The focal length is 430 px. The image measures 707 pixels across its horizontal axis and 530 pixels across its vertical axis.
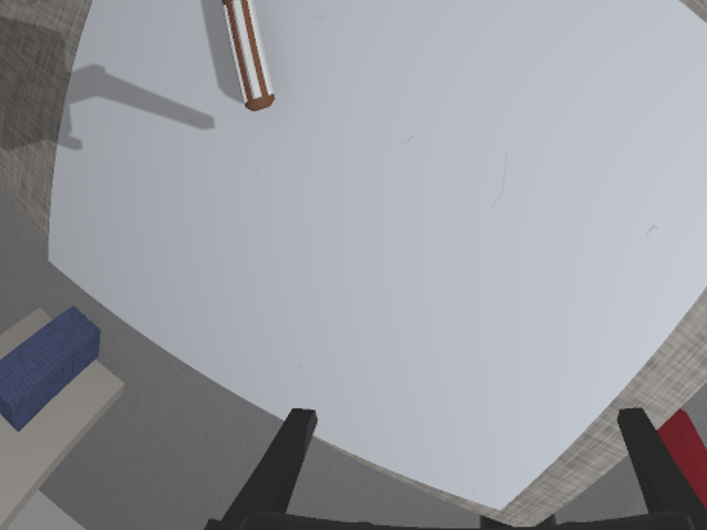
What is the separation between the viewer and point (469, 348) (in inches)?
9.37

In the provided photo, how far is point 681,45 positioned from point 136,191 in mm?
323

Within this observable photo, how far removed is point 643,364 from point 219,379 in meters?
0.285

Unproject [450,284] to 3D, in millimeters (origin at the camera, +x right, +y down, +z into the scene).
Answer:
(51, 10, 226)

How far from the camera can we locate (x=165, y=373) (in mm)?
1680

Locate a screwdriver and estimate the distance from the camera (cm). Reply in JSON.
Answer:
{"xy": [244, 30], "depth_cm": 18.7}

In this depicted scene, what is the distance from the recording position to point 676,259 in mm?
185

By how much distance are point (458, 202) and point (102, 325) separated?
6.283 feet

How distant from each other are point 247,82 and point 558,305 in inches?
7.82

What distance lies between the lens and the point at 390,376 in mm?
260

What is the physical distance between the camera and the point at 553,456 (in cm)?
25.6

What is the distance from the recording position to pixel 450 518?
1.618 meters

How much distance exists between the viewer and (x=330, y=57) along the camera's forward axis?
0.197 m

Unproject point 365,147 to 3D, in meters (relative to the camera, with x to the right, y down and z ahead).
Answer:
(0.005, -0.058, 0.210)

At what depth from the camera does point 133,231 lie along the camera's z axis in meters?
0.273
